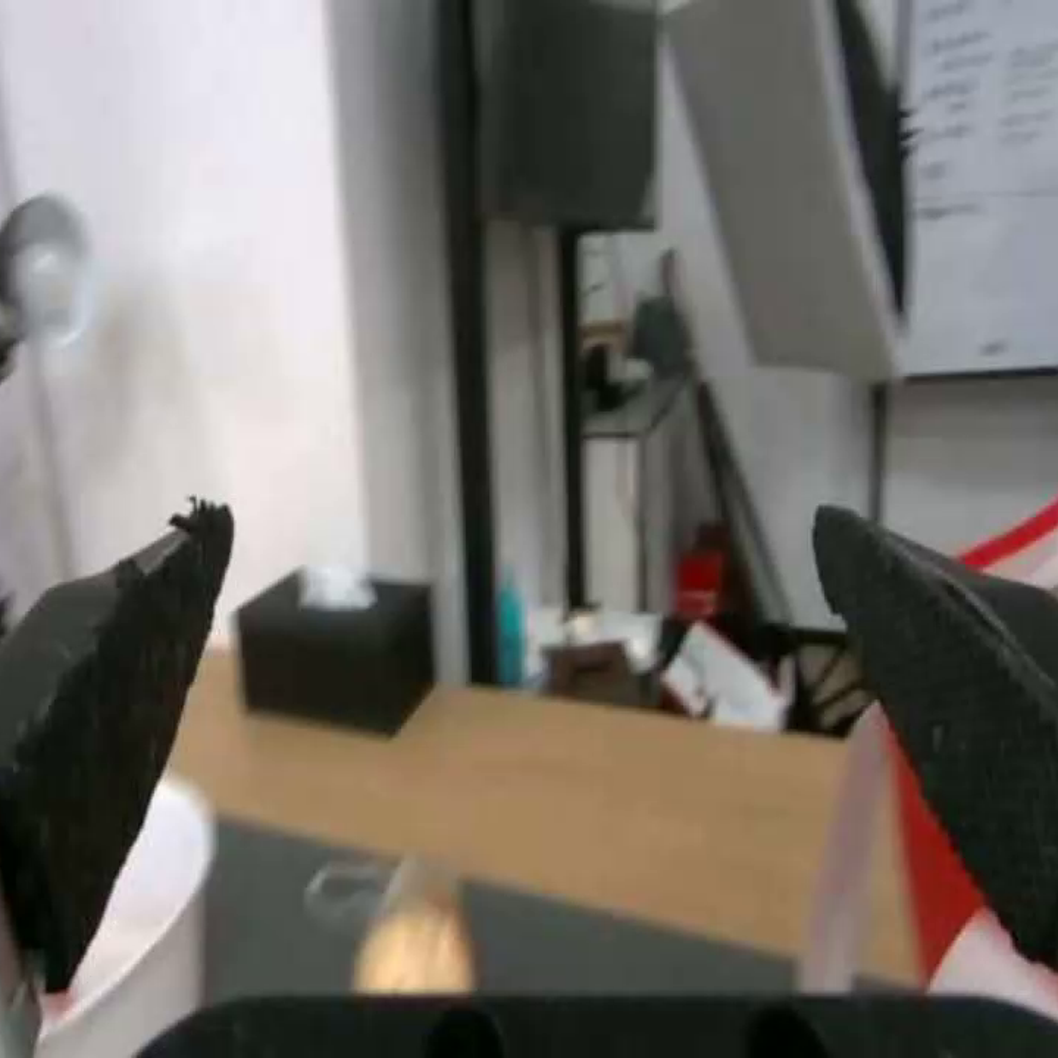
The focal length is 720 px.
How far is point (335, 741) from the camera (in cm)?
76.9
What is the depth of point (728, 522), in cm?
268.5
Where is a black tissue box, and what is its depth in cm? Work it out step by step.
Pixel: (332, 666)
Edge pixels: (240, 645), (432, 661)
Size in pixels = √((432 - 240)² + (661 - 645)²) = 193 px
Real size ≈ 21.4 cm
Distance = focal length · real size / size in pixels = 720 · 21.4 / 193 = 79.8 cm
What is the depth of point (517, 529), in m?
1.24
